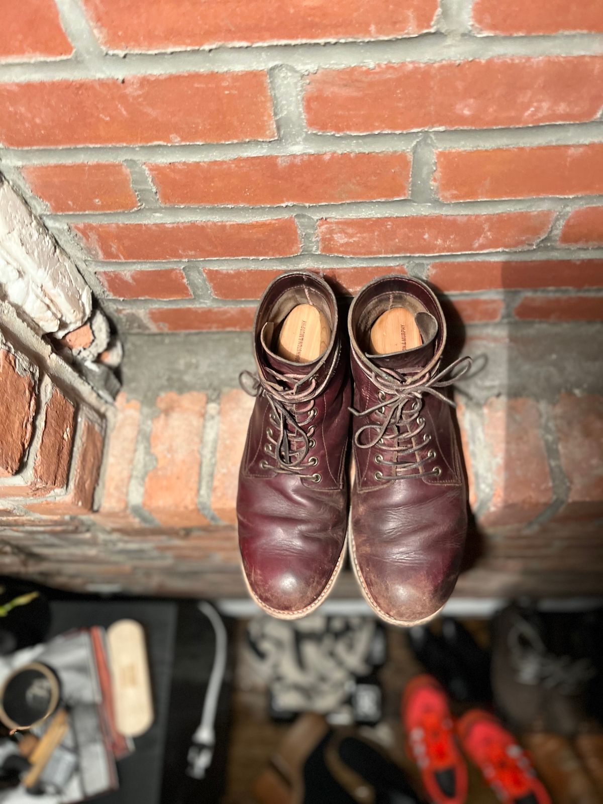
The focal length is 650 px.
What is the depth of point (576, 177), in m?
0.50
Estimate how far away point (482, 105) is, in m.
0.46
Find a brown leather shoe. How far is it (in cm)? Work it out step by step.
Location: (404, 454)
Edge pixels: (396, 276), (411, 623)
Size in the image = √((411 - 396)² + (623 - 276)²) = 347 px
True size ≈ 30.3 cm
Distance = focal length · true size / size in the image = 650 · 30.3 / 347 = 56.8 cm
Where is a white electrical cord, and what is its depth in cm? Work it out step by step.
Location: (211, 700)
Edge pixels: (199, 778), (215, 610)
Size in the image = √((215 - 199)² + (778 - 610)²) = 169 px
True size ≈ 23.9 cm
Distance = focal length · true size / size in the image = 650 · 23.9 / 169 = 91.9 cm
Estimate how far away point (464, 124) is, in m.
0.47
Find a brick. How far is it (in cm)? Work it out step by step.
Location: (286, 180)
Edge pixels: (156, 185), (409, 175)
Size in the image = √((409 - 156)² + (185 - 175)²) = 253 px
True size ≈ 20.0 cm
Distance = focal length · true size / size in the image = 650 · 20.0 / 253 = 51.4 cm
